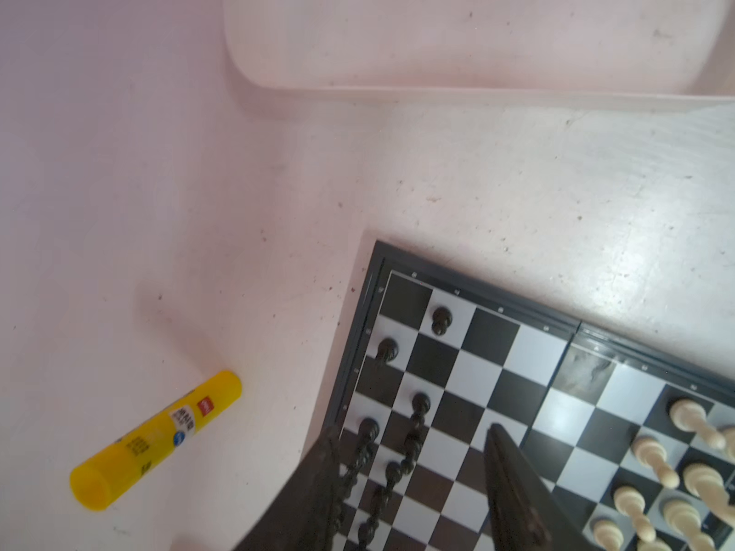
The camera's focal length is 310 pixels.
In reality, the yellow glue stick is 2.4 cm wide.
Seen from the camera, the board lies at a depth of 18.7 cm.
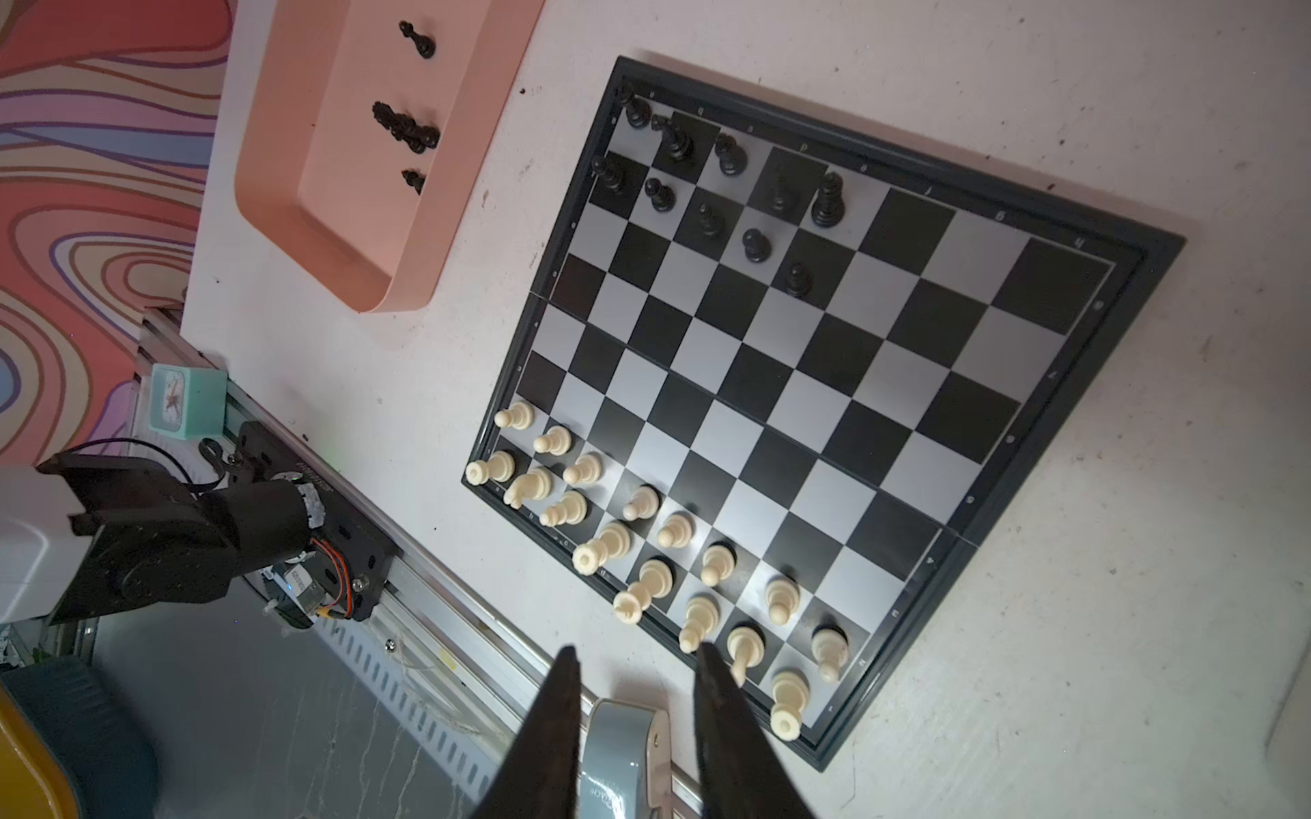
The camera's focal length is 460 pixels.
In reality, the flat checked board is 24.7 cm wide.
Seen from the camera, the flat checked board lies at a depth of 21.1 cm.
